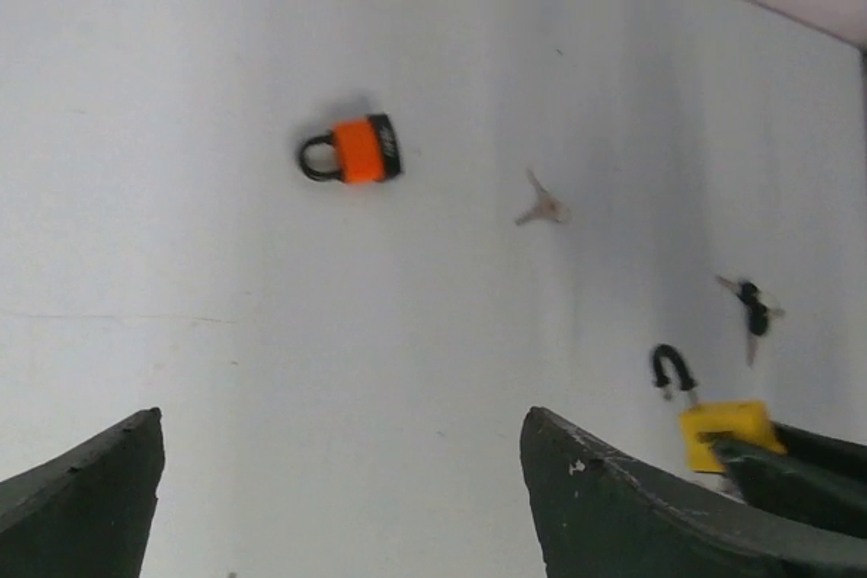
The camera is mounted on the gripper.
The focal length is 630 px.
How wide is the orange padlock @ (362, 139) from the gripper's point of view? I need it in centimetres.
4.1
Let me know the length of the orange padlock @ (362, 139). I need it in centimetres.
6.9
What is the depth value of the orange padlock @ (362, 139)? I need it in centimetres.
43.3
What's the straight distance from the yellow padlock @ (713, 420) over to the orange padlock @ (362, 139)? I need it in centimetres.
28.4
